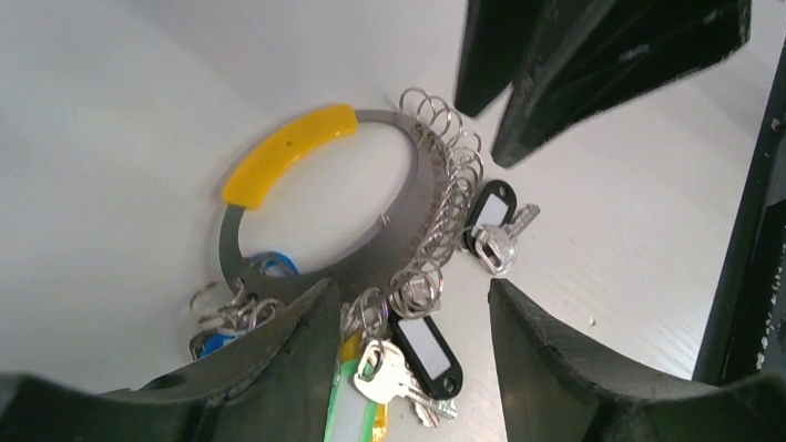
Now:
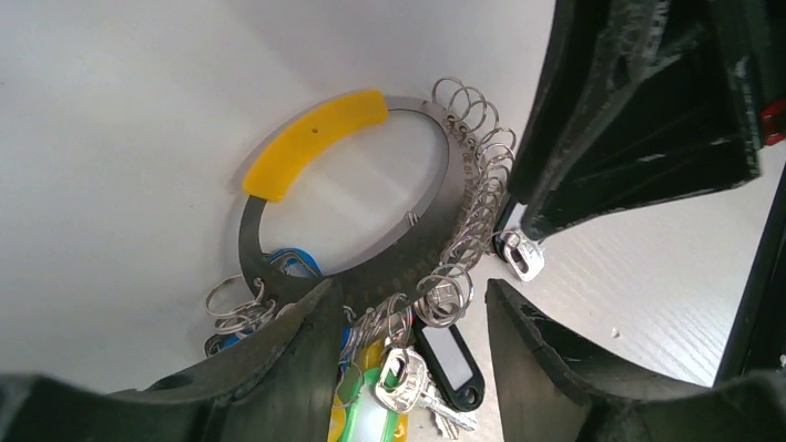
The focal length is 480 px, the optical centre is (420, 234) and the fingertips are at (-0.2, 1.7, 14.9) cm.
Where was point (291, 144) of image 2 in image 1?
[266, 157]
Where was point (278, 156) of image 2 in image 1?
[255, 168]
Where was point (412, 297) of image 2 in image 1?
[387, 291]
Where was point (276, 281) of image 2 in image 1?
[255, 282]
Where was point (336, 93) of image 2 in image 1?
[308, 109]
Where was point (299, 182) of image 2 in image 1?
[275, 191]
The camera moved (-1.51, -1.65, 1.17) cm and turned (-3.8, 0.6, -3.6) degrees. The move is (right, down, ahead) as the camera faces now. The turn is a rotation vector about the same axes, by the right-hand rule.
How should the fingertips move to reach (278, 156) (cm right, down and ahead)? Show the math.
Match in image 1: (255, 168)
Lens distortion: small
Without the rotation = (255, 168) rotated by (3.8, -0.6, 3.6) degrees = (253, 124)
Parallax in y = 124 - 156 = -32 px
Pixels from centre = 124 - 234 = -110 px
Depth = (focal length * move down - pixels from centre * move ahead) / parallax = (480 * (-1.65) - (-110) * 1.17) / (-32) = (-792 - (-128.7)) / (-32) = -663.3 / (-32) = 20.7 cm
Right of the camera = (x - centre x) * depth / focal length = (278 - 420) * 20.7 / 480 = -6.1 cm
Down from the camera = (y - centre y) * depth / focal length = (156 - 234) * 20.7 / 480 = -3.4 cm
From the fingertips = (right, down, depth) - fingertips = (-6.1, -3.4, 20.7) - (-0.2, 1.7, 14.9) = (-5.9, -5.1, 5.8) cm
If I closed now, would that point be between the fingertips? no
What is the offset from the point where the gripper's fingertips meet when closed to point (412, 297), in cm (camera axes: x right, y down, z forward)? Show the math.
Match in image 1: (387, 291)
Lens distortion: small
Without the rotation = (387, 291) rotated by (3.8, -0.6, 3.6) degrees = (380, 257)
Parallax in y = 257 - 297 = -40 px
Pixels from centre = 257 - 234 = 23 px
Depth = (focal length * move down - pixels from centre * move ahead) / parallax = (480 * (-1.65) - 23 * 1.17) / (-40) = (-792 - 26.91) / (-40) = -818.91 / (-40) = 20.5 cm
Right of the camera = (x - centre x) * depth / focal length = (412 - 420) * 20.5 / 480 = -0.3 cm
Down from the camera = (y - centre y) * depth / focal length = (297 - 234) * 20.5 / 480 = 2.7 cm
From the fingertips = (right, down, depth) - fingertips = (-0.3, 2.7, 20.5) - (-0.2, 1.7, 14.9) = (-0.1, 1.0, 5.6) cm
If I closed now, would that point be between the fingertips? no
